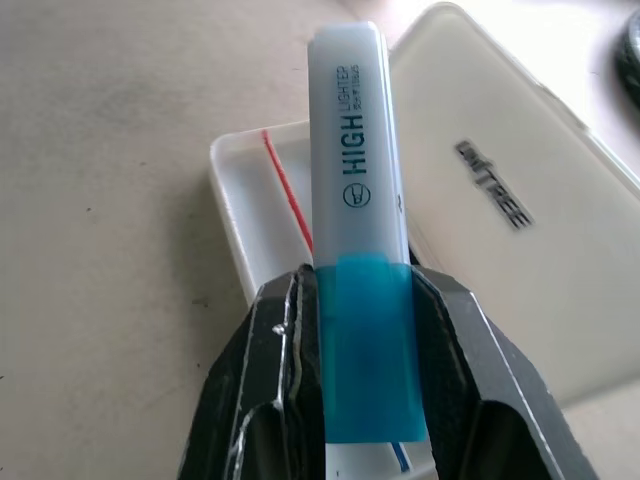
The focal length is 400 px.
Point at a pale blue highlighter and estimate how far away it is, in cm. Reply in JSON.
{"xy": [372, 397], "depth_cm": 8.0}
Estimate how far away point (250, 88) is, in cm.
28.3
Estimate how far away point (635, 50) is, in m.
0.352
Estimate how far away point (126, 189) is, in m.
0.223
